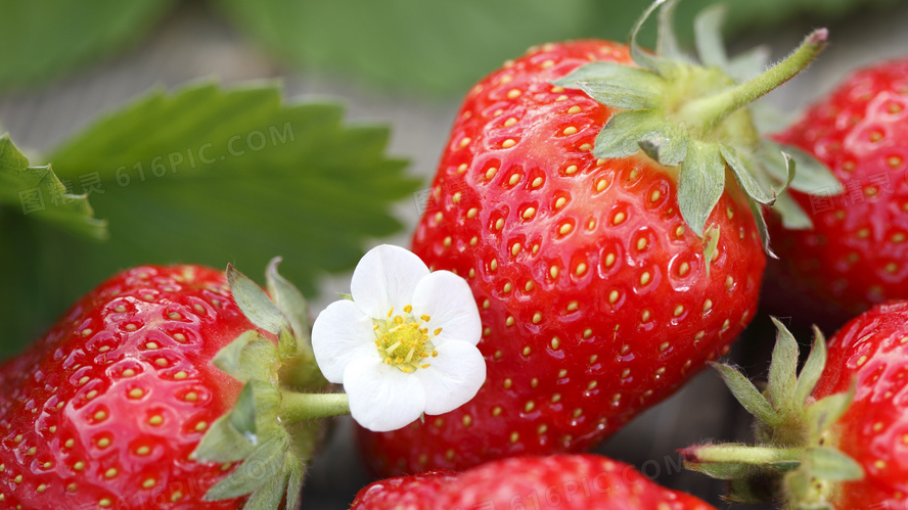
Relative to the camera, point column 676, row 132 sits at a depth of 0.15 m.
Of the green leaf near column 235, row 182 and the strawberry calyx near column 268, row 409, the lower depth value goes to the strawberry calyx.
distance from the strawberry calyx near column 268, row 409 to the green leaf near column 235, row 182 is roughly 0.04 m
From where the picture was taken, the strawberry near column 903, row 185 is about 0.16 m away.
